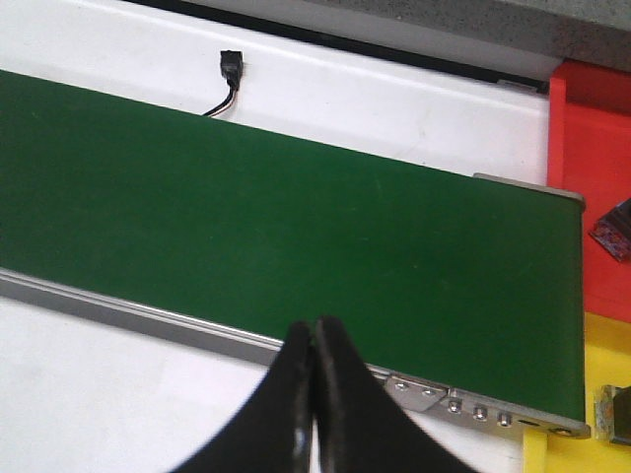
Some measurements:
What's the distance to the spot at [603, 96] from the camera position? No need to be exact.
46 centimeters
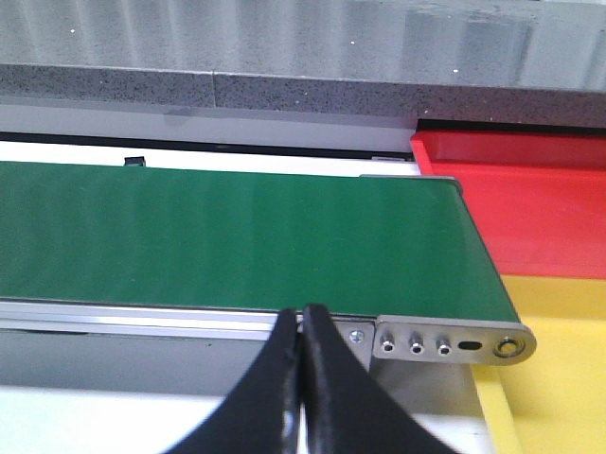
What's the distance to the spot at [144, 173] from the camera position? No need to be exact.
36 centimeters
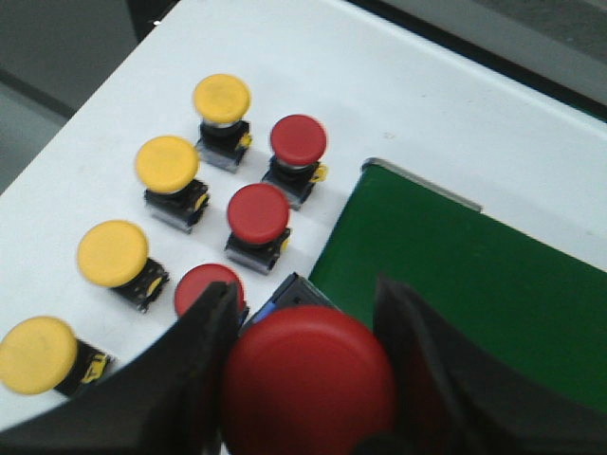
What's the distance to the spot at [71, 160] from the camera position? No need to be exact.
36 centimeters
